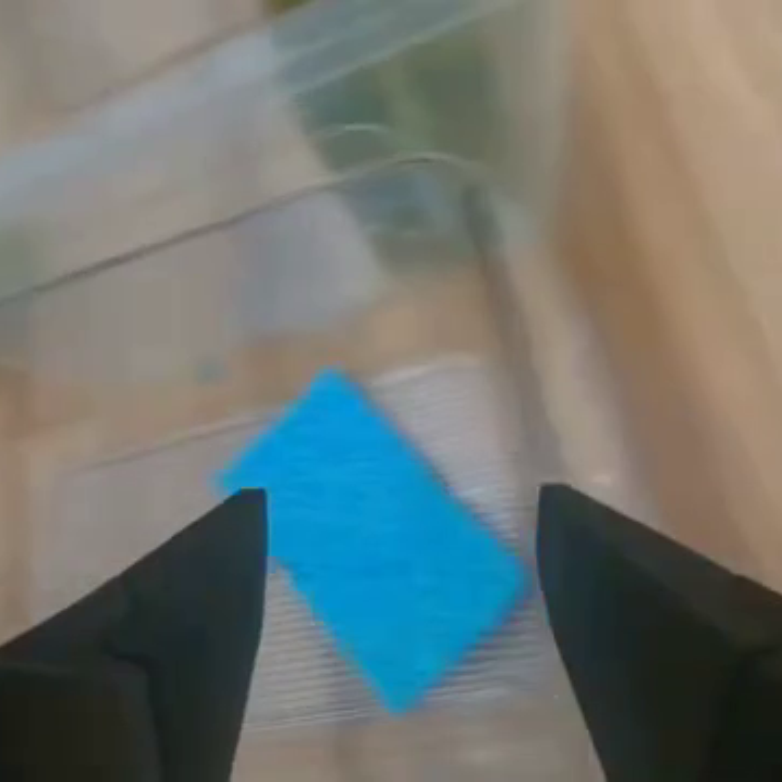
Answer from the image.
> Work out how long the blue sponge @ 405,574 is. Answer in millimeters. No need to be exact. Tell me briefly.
Measured along its longest side, the blue sponge @ 405,574 is about 98 mm.
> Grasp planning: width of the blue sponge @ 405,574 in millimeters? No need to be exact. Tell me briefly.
The blue sponge @ 405,574 has a width of 58 mm.
